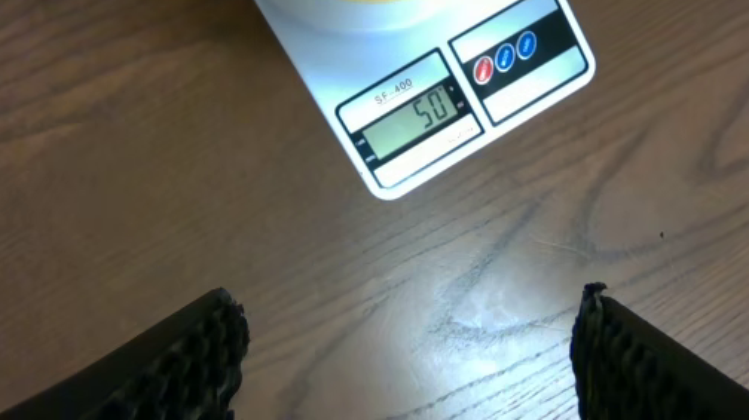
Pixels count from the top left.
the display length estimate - 2.0 inches
